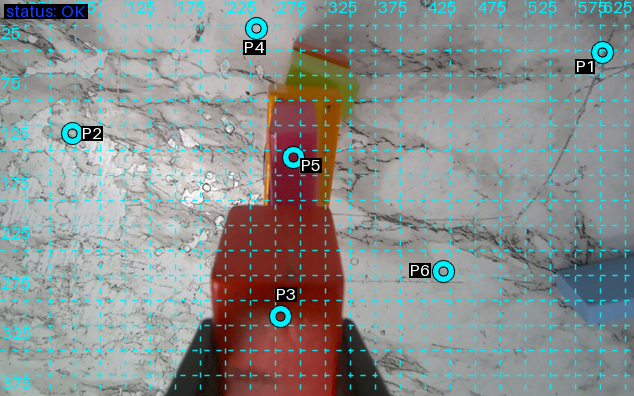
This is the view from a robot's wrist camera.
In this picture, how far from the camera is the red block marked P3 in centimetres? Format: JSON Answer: {"result_cm": 8.2}
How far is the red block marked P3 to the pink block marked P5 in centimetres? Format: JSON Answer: {"result_cm": 4.5}
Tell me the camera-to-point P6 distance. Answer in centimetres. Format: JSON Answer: {"result_cm": 25.8}
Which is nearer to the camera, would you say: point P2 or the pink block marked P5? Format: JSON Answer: {"result": "pink block marked P5"}
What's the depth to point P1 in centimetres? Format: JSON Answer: {"result_cm": 18.9}
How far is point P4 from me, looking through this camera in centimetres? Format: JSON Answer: {"result_cm": 17.1}
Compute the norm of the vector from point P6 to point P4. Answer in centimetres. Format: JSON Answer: {"result_cm": 19.0}
